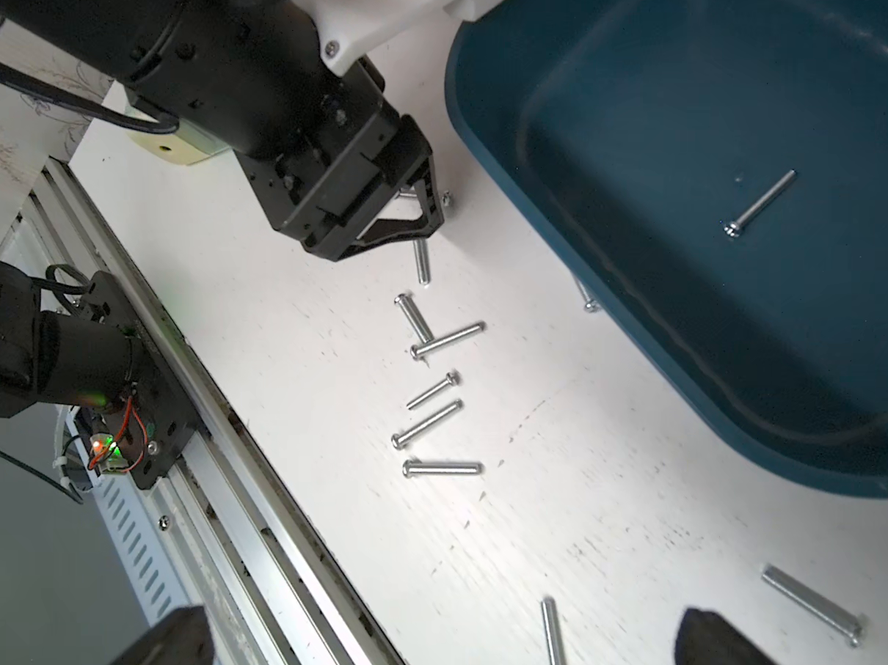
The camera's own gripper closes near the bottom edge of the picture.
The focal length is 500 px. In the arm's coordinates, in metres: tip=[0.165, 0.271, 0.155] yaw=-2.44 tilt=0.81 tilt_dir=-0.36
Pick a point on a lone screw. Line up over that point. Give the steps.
Lone screw: at (554, 657)
Going straight down, the gripper lands at: (584, 546)
Offset right in the image ≈ -0.015 m
Offset up in the image ≈ -0.045 m
Image right, in the arm's axes = (cos(yaw), sin(yaw)) = (cos(-2.44), sin(-2.44)) = (-0.764, -0.645)
Image up, in the arm's axes = (-sin(yaw), cos(yaw)) = (0.645, -0.764)
Move = offset right * image right + offset up * image up = -0.015 * (-0.764, -0.645) + (-0.045) * (0.645, -0.764) = (-0.018, 0.044) m
Goal = tip + move = (0.165, 0.271) + (-0.018, 0.044) = (0.147, 0.315) m
Length of the move = sqrt((-0.018)^2 + 0.044^2) = 0.048 m
Lined up to begin with (within 0.02 m)? 0.048 >= 0.02, so no
